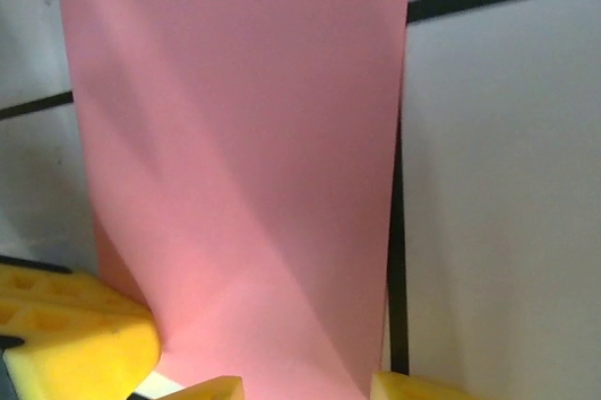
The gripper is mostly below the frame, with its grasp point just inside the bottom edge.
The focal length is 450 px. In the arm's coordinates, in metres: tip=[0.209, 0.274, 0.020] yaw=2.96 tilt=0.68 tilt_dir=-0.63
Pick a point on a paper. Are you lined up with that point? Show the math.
Paper: at (240, 162)
Where the gripper would land, going straight down: (331, 378)
Error right in the image ≈ -0.023 m
Error up in the image ≈ 0.049 m
Image right, in the arm's axes = (cos(yaw), sin(yaw)) = (cos(2.96), sin(2.96)) = (-0.984, 0.181)
Image up, in the arm's axes = (-sin(yaw), cos(yaw)) = (-0.181, -0.984)
Move = error right * image right + error up * image up = -0.023 * (-0.984, 0.181) + 0.049 * (-0.181, -0.984) = (0.014, -0.052) m
Target = tip + move = (0.209, 0.274) + (0.014, -0.052) = (0.223, 0.222) m
Distance to move = sqrt(0.014^2 + (-0.052)^2) = 0.054 m
Lined up (within 0.02 m)? 0.054 >= 0.02, so no
